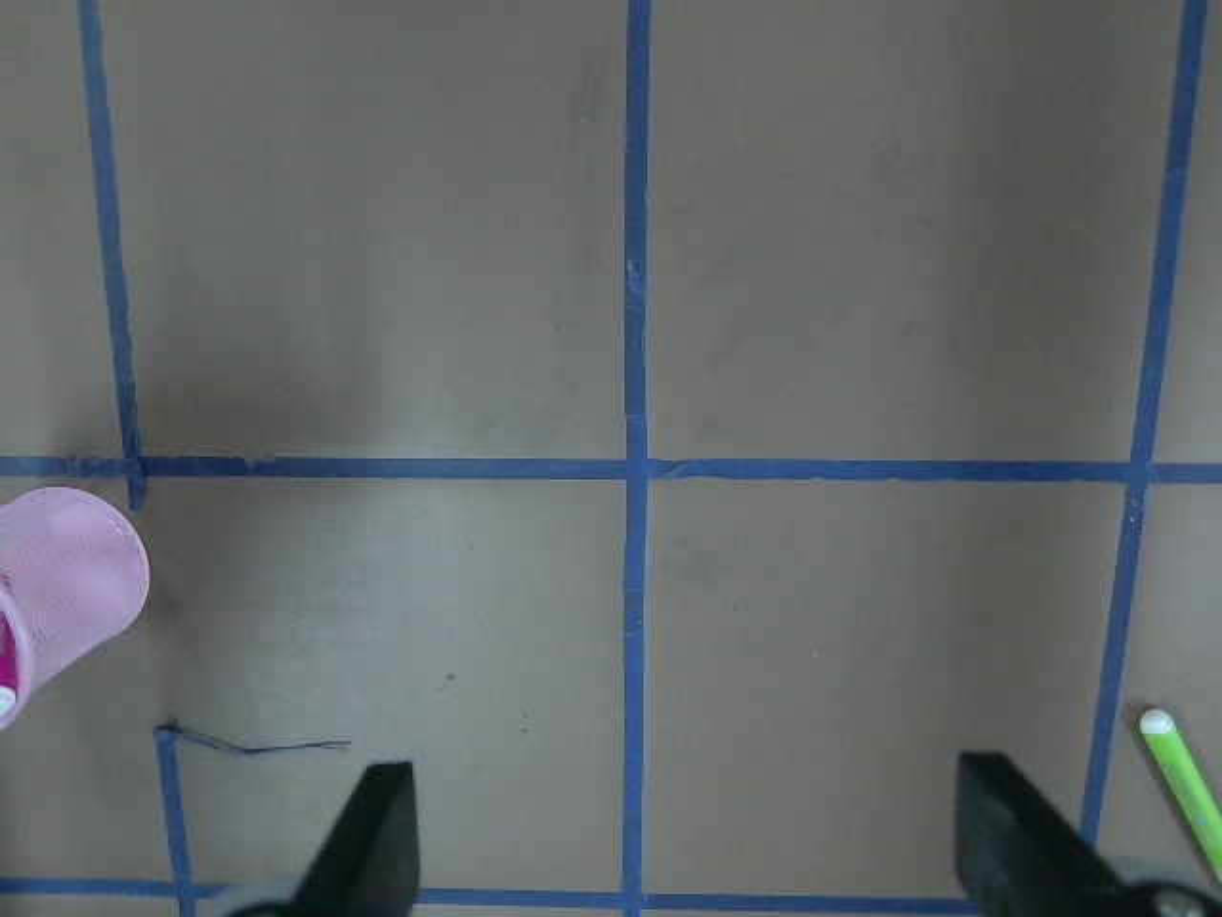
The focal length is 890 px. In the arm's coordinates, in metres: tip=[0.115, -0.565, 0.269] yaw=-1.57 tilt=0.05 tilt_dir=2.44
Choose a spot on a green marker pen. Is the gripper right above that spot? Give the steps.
Green marker pen: at (1159, 734)
Where the gripper would land: (659, 494)
Offset right in the image ≈ 0.244 m
Offset up in the image ≈ -0.122 m
Image right, in the arm's axes = (cos(yaw), sin(yaw)) = (cos(-1.57), sin(-1.57)) = (0.001, -1.000)
Image up, in the arm's axes = (-sin(yaw), cos(yaw)) = (1.000, 0.001)
Move = offset right × image right + offset up × image up = 0.244 × (0.001, -1.000) + (-0.122) × (1.000, 0.001) = (-0.122, -0.244) m
Goal = tip + move = (0.115, -0.565) + (-0.122, -0.244) = (-0.007, -0.809) m
Distance to move = √((-0.122)² + (-0.244)²) = 0.273 m
Lined up (within 0.02 m)? 0.273 ≥ 0.02, so no
